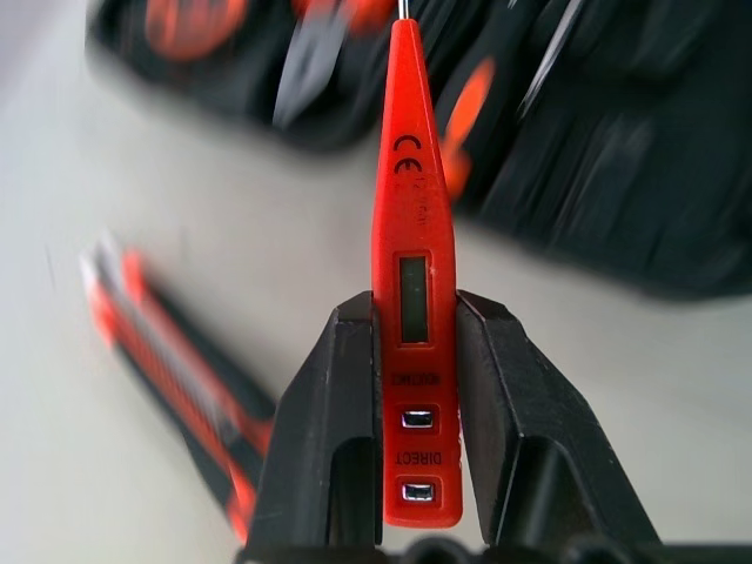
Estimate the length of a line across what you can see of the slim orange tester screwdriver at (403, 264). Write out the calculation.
Physical span ≈ 1.6 cm
Endpoints: (371, 266), (454, 262)
Apparent span = sqrt((454 - 371)^2 + (266 - 262)^2) = 83 px
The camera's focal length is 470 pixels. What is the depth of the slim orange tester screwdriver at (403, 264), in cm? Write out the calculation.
Depth = focal length * physical span / apparent span = 470 * 1.6 / 83 = 9.1 cm
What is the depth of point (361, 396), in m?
0.064
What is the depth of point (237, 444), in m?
0.173
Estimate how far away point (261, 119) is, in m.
0.190
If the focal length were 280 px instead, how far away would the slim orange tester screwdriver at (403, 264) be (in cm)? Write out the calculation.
Depth = focal length * physical span / apparent span = 280 * 1.6 / 83 = 5.4 cm
